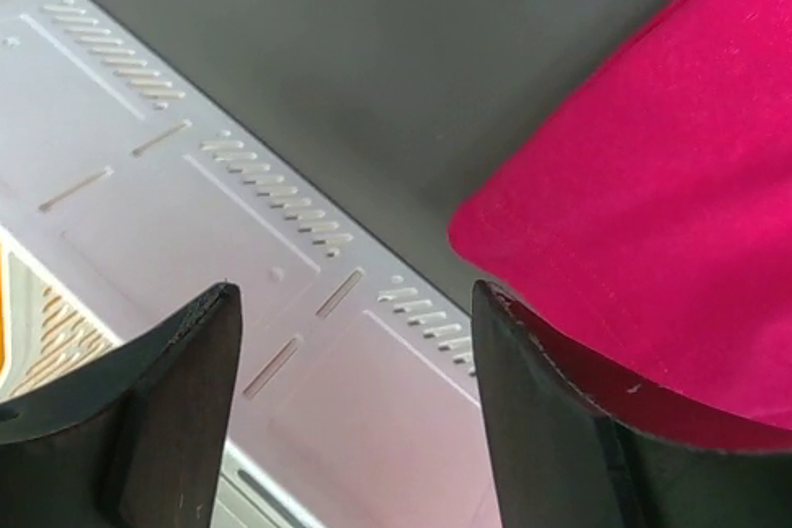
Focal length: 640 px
To align with the gripper, the red fabric at 676,219 must be shifted in the image frame to the left.
compared to the red fabric at 676,219, the white slotted organiser at 124,196 is more to the left in this shot.
